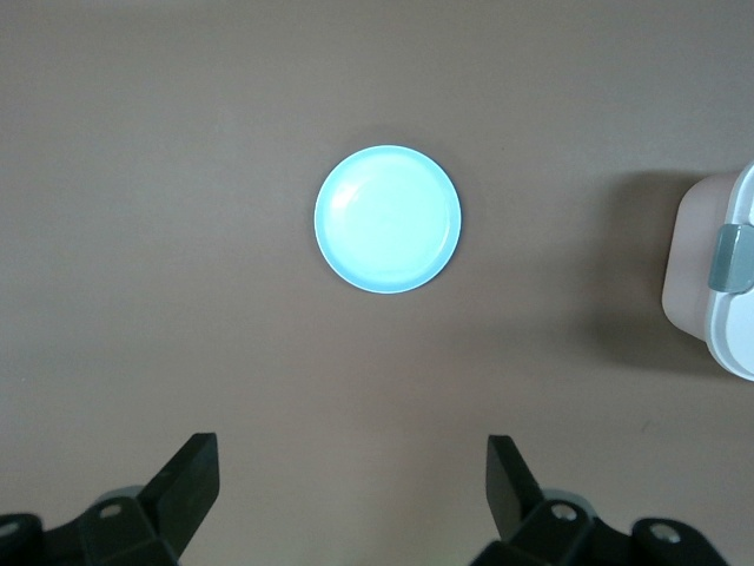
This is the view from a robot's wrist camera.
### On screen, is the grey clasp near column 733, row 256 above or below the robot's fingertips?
above

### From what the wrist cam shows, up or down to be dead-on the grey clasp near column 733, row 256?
up

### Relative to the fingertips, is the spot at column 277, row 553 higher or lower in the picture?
lower

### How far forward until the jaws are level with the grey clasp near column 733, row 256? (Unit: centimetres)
~27.2 cm

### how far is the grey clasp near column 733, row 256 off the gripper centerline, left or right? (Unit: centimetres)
right: 34.4 cm

